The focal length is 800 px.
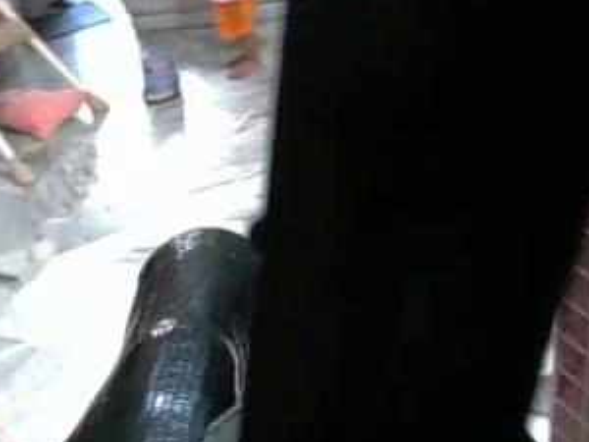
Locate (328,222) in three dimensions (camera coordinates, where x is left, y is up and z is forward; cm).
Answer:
(-0.2, 0.0, 5.5)

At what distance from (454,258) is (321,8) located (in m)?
0.019

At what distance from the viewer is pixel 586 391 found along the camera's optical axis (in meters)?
0.887

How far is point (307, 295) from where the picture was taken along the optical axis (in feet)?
0.184

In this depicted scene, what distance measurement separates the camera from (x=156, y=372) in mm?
76

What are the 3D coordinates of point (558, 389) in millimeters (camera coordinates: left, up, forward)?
(-302, -195, 937)

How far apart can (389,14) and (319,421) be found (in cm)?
2.9

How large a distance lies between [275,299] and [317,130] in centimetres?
1.2

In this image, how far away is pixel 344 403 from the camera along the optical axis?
0.057m

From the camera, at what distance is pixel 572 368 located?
0.898 metres

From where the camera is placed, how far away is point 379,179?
0.178 ft

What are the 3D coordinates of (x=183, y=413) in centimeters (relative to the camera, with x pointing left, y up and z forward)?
(1.0, -1.7, 7.0)

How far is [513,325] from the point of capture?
5.7 centimetres

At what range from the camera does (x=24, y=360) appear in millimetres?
1404

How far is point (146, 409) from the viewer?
2.80 inches
